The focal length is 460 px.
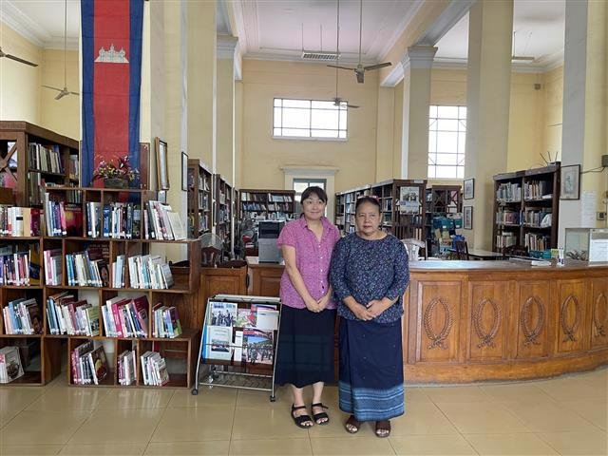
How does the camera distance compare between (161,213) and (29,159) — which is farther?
(29,159)

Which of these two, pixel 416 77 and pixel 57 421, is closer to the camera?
pixel 57 421

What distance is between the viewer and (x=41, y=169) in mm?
5320

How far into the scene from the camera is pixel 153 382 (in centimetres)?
354

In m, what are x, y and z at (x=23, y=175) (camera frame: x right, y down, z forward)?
(-2.70, -0.51, 4.39)

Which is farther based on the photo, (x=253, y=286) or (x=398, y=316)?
(x=253, y=286)

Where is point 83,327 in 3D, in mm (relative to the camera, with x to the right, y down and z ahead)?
(-1717, 772, 3551)

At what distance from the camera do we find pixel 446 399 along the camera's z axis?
346 cm

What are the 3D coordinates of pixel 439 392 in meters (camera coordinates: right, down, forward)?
(1.07, 1.30, 3.59)

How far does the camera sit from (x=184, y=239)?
143 inches

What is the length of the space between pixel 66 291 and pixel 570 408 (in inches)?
158

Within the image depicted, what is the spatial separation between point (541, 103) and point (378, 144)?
568 centimetres

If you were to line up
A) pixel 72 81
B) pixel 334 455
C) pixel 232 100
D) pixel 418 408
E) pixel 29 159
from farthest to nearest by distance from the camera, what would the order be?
pixel 72 81, pixel 232 100, pixel 29 159, pixel 418 408, pixel 334 455

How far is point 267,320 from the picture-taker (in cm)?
354

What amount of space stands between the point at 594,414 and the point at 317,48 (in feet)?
42.8

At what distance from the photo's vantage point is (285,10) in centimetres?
1150

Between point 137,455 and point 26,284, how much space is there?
5.79 ft

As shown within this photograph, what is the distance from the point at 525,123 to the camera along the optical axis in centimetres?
1538

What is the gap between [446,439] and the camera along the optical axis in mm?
2861

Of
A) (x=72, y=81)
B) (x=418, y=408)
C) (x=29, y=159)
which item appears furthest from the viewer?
(x=72, y=81)

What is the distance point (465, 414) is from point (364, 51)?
13.4 m

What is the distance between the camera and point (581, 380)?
389cm

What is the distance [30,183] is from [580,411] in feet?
18.5
